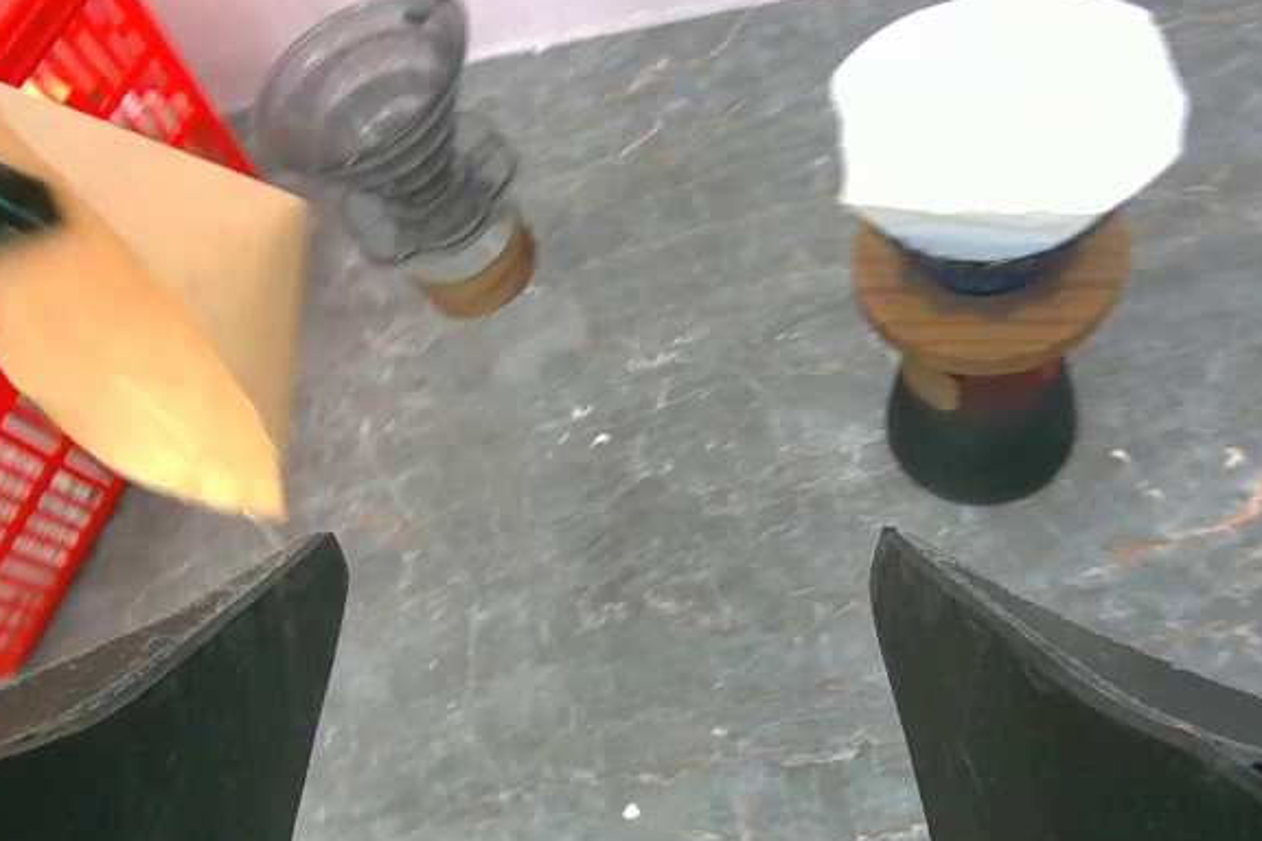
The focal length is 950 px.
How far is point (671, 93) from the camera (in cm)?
66.2
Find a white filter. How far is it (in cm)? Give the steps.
Location: (1013, 104)
Edge pixels: (846, 205), (1160, 31)
Size in the image = √((1160 - 846)² + (205 - 31)²) = 359 px
Physical size ≈ 11.1 cm
Distance = focal length × physical size / size in the image = 950 × 11.1 / 359 = 29.4 cm
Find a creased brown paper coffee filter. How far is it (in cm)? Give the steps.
Location: (134, 312)
Edge pixels: (59, 426), (164, 147)
Size in the image = √((164 - 59)² + (426 - 147)²) = 298 px
Physical size ≈ 8.4 cm
Distance = focal length × physical size / size in the image = 950 × 8.4 / 298 = 26.8 cm
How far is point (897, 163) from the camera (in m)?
0.291
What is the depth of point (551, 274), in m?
0.616
